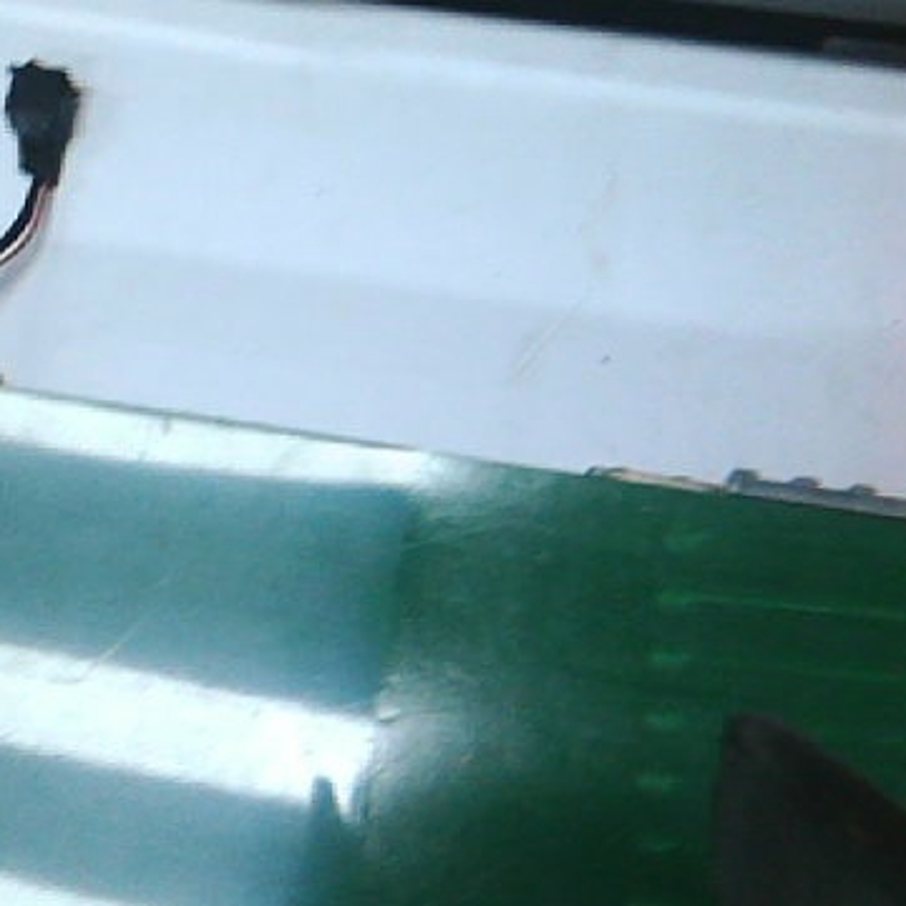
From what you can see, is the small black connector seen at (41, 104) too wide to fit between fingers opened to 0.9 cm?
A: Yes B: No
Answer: A: Yes
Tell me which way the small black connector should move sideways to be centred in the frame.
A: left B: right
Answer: B: right
